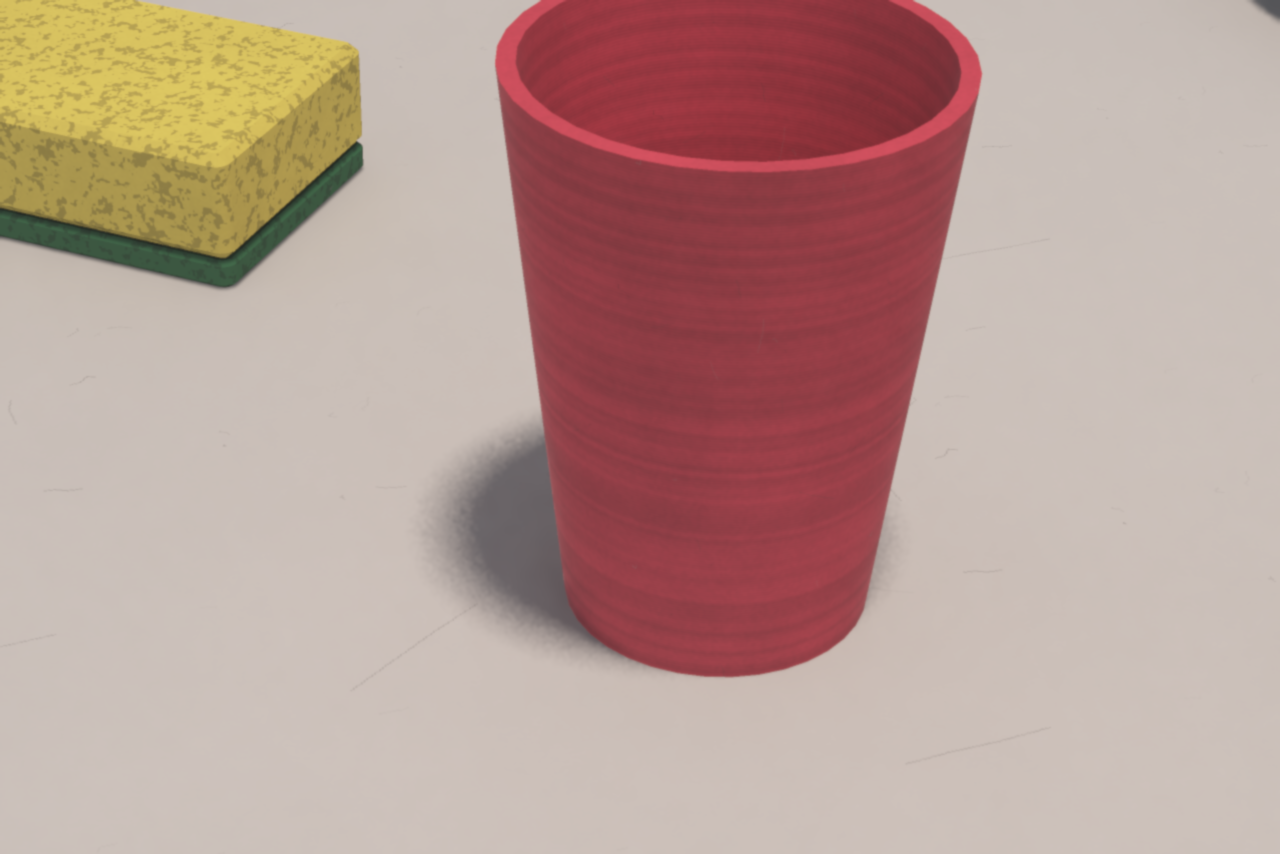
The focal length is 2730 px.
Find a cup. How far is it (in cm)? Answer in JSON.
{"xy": [728, 301], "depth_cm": 38.2}
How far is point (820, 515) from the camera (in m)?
0.412
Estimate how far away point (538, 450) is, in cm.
48.2
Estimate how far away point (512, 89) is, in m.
0.388
